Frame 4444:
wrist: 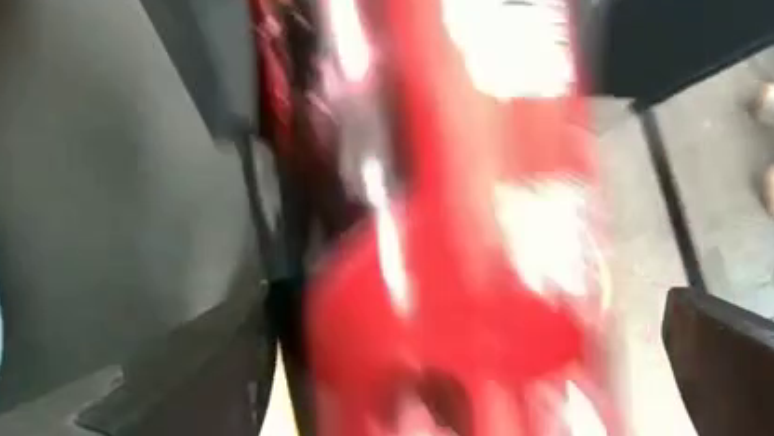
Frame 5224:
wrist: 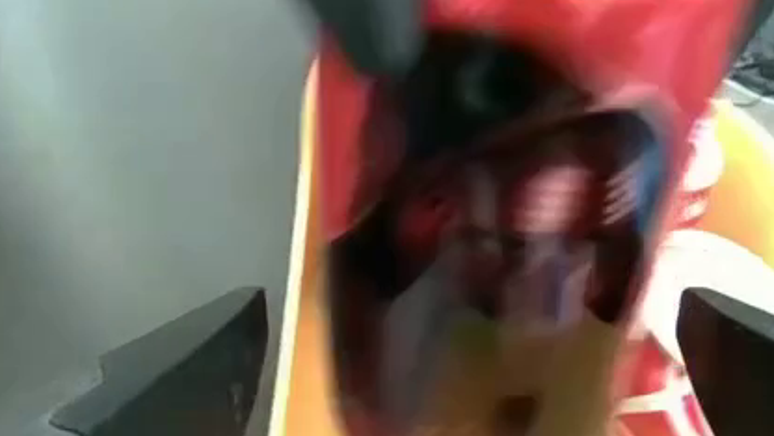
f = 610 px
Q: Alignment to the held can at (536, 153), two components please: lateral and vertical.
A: Jog 0.3 inches right and 1.3 inches up.
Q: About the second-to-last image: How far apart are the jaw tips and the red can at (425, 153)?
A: The red can at (425, 153) is 1.4 inches away.
